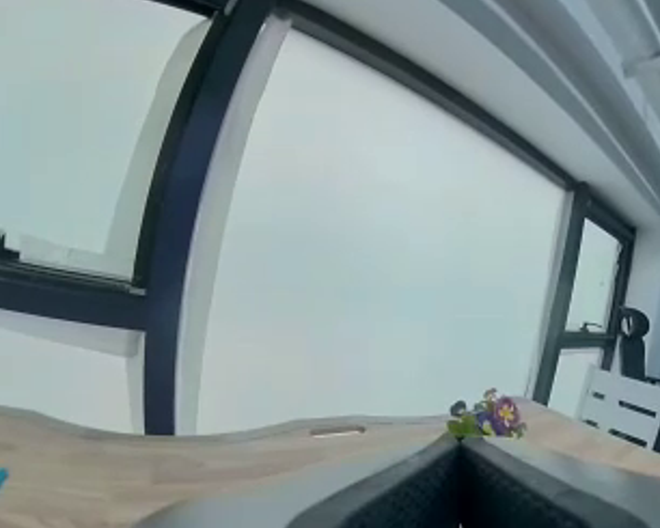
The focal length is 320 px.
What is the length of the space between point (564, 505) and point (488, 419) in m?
0.490

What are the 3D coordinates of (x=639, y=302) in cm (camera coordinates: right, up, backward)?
(206.3, -25.4, -152.7)

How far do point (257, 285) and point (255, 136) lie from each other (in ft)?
1.326

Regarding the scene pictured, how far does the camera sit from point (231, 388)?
0.940 metres

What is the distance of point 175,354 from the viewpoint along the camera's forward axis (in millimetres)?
790

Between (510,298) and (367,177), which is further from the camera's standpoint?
(510,298)

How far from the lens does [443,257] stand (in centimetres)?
115.1

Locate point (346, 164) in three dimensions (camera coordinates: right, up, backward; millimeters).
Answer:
(40, 303, -999)

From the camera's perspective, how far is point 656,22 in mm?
531

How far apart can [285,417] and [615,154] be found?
1.718m

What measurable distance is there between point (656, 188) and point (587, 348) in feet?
3.802

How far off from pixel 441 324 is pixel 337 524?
47.59 inches

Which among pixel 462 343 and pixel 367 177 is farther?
pixel 462 343

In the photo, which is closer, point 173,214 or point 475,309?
point 173,214

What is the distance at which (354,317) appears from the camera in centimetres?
105.0

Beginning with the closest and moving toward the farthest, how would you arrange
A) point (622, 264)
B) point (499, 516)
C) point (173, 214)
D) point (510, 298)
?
point (499, 516) < point (173, 214) < point (510, 298) < point (622, 264)

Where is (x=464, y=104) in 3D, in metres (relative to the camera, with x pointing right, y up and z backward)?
(0.456, 0.601, -1.060)

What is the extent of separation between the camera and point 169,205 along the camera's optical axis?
29.98 inches

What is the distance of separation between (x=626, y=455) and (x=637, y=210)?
1635mm

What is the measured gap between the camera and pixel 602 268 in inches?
62.52

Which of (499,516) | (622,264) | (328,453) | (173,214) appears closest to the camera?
(499,516)

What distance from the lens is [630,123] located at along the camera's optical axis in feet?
3.272

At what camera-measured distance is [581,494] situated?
4.5 cm
